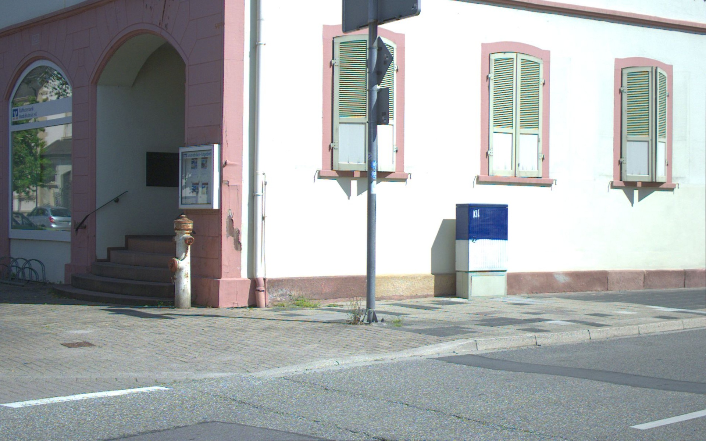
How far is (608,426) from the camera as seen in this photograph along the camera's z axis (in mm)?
9052

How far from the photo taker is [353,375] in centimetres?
1154

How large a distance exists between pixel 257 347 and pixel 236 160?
13.5 feet

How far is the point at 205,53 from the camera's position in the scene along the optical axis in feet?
56.3

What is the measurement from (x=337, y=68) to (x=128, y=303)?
14.1 feet

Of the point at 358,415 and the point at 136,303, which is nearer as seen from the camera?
the point at 358,415

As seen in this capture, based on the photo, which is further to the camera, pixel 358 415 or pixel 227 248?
pixel 227 248

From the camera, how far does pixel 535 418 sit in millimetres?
9366

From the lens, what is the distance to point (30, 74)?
2286cm

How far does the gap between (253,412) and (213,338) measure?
4.21m

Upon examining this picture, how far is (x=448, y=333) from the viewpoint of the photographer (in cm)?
1436

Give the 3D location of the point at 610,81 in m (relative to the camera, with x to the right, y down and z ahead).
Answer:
(4.19, -2.16, 20.33)

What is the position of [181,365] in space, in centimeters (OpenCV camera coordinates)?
(-159, 140, 1190)

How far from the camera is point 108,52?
65.0 ft

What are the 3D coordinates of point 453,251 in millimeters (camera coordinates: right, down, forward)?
(1510, 515, 18578)

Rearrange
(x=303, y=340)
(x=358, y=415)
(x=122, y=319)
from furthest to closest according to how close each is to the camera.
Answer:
(x=122, y=319) → (x=303, y=340) → (x=358, y=415)

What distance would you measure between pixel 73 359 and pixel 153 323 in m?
2.90

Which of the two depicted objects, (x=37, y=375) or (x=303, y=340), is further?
(x=303, y=340)

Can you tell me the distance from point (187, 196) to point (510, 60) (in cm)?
578

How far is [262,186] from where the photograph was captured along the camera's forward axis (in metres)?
16.7

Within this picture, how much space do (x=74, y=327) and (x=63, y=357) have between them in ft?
7.76

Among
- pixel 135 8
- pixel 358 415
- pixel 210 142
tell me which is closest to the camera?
pixel 358 415

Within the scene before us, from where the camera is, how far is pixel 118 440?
8.32 metres
